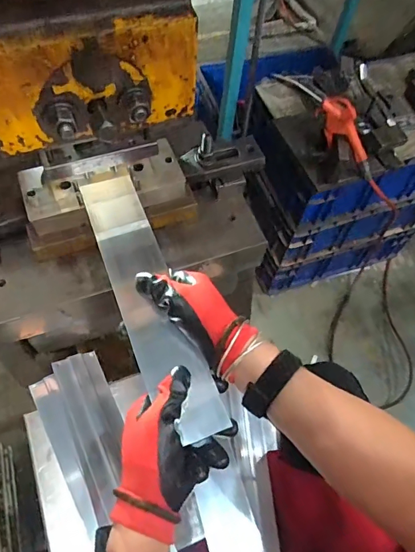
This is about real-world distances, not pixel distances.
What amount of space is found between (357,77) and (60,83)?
0.84 m

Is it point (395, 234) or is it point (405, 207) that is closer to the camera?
point (405, 207)

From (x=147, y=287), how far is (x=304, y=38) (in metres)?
1.75

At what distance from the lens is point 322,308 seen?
1.29 metres

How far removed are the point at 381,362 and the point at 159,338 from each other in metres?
0.97

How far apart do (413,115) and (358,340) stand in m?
0.63

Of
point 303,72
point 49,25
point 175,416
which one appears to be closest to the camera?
point 49,25

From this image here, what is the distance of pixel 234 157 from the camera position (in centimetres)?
56.7

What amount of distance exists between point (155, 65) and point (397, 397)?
1.12m

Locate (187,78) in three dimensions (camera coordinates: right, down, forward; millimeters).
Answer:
(-17, -163, 352)

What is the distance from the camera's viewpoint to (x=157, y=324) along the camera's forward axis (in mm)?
435

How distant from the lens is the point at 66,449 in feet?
1.79

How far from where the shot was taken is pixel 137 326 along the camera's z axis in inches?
17.13

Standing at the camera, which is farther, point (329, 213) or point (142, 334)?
point (329, 213)

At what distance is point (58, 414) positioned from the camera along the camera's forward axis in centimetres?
57.2

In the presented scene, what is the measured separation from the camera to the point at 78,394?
0.58 metres

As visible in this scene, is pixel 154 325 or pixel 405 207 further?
pixel 405 207

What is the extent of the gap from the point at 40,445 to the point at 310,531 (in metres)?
0.36

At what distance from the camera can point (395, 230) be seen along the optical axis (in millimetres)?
1220

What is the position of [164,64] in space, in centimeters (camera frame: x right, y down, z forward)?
(-3.4, -16.6, 33.5)

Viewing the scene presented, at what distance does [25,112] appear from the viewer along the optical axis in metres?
0.33

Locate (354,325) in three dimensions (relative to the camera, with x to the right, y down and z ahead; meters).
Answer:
(0.439, 0.148, 1.278)

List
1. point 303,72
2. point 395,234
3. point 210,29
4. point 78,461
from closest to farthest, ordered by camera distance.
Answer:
point 78,461 < point 303,72 < point 395,234 < point 210,29
